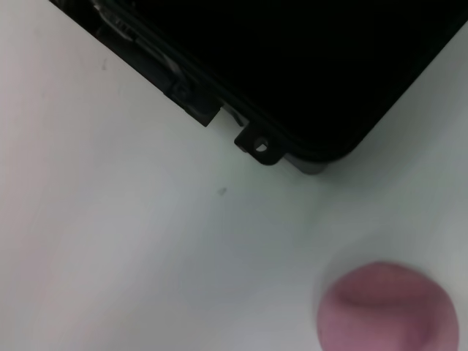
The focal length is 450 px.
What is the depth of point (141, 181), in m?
0.29
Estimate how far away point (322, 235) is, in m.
0.27
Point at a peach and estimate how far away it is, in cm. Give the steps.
Position in the image: (387, 307)
Edge pixels: (319, 306), (453, 306)
Size in the image = 453 - 319 = 134 px
True size ≈ 7.2 cm
Distance from the camera = focal length × true size / size in the image = 450 × 7.2 / 134 = 24.2 cm
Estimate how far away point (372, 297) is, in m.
0.24
